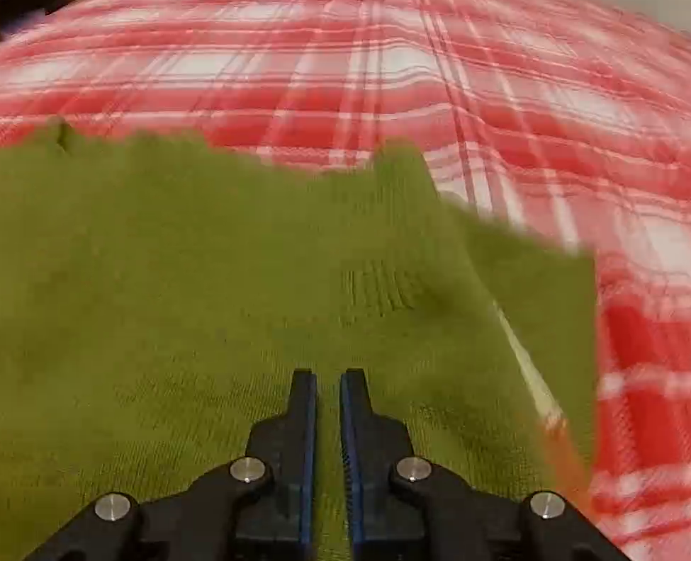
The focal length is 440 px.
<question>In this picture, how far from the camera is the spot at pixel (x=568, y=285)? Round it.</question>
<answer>It's roughly 0.15 meters from the lens.</answer>
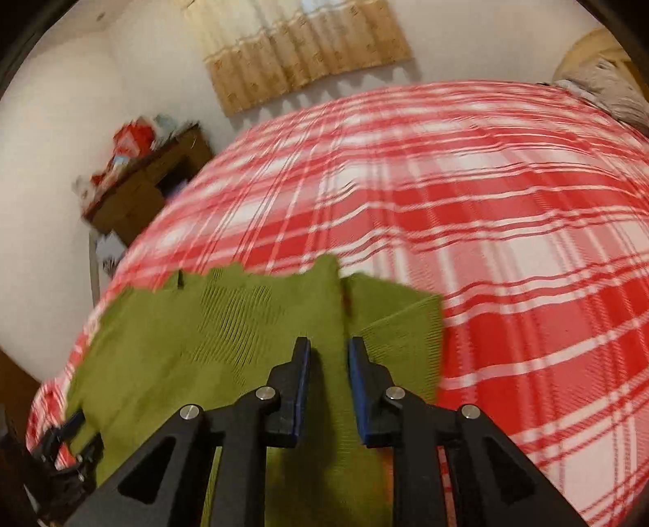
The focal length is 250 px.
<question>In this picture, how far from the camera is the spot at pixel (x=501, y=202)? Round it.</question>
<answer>It's roughly 0.20 meters from the lens.</answer>
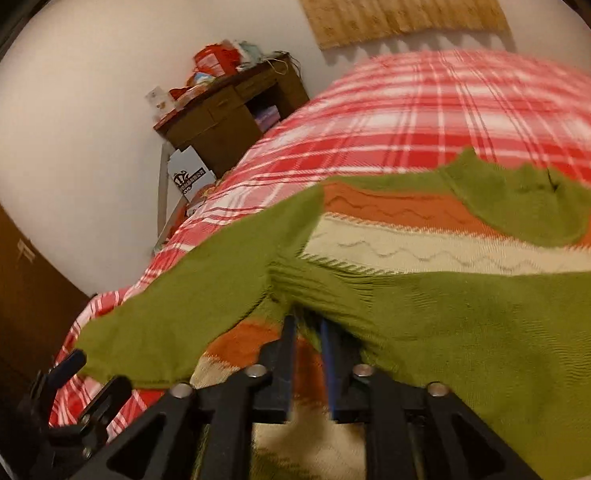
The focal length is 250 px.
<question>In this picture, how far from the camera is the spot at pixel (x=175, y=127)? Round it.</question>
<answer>It's roughly 1.37 meters from the lens.</answer>
